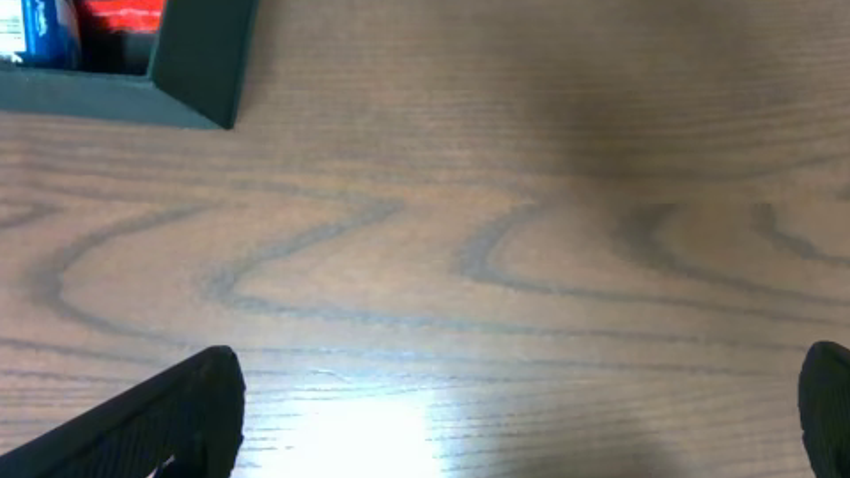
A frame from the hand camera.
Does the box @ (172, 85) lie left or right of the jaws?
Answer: left
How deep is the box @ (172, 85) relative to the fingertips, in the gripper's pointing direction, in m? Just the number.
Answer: 0.191
